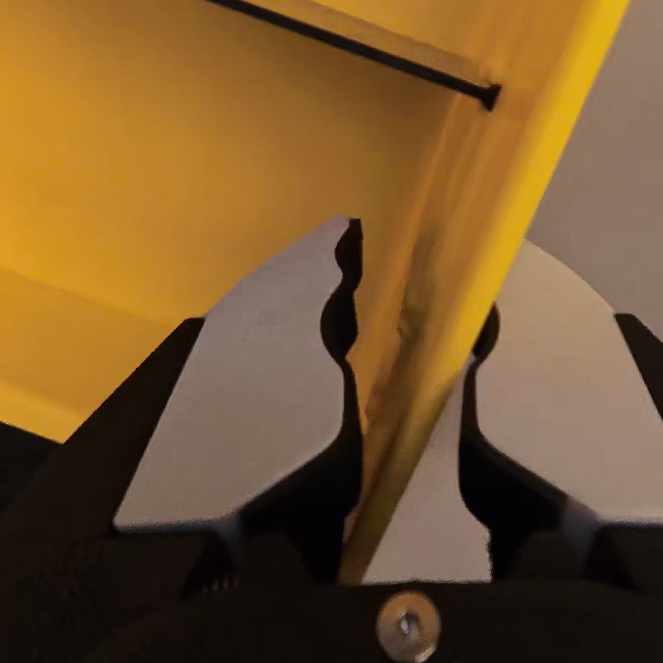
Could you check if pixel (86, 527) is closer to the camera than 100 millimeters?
Yes.

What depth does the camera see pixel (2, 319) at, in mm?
212 millimeters.

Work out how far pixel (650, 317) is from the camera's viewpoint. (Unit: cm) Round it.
17 centimeters.

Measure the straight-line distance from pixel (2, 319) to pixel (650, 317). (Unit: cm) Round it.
23 centimeters.

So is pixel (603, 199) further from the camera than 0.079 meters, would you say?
Yes.

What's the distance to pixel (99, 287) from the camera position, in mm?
223 millimeters.

